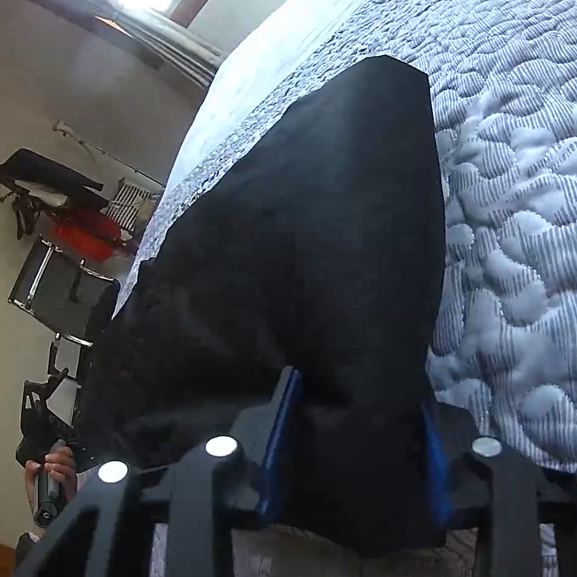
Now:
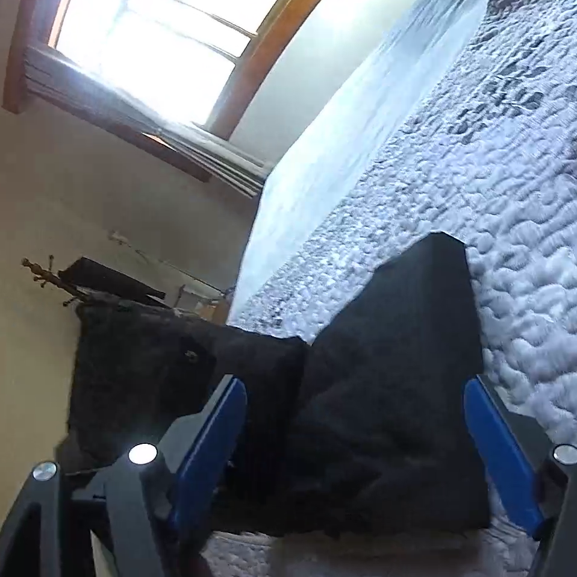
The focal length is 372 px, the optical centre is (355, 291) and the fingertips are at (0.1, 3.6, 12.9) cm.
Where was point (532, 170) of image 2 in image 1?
[546, 11]
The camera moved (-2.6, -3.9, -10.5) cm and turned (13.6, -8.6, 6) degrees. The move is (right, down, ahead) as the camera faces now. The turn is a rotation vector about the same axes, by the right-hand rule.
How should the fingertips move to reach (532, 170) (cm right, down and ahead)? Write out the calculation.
In image 1: (546, 11)
Lens distortion: too large to triangulate
Depth ≈ 27.5 cm
Right of the camera ≈ 14.8 cm
Down from the camera ≈ -10.2 cm
From the fingertips = (right, down, depth) - fingertips = (14.8, -10.2, 27.5) - (0.1, 3.6, 12.9) = (14.7, -13.8, 14.6) cm
Would the fingertips close on that exact spot? no
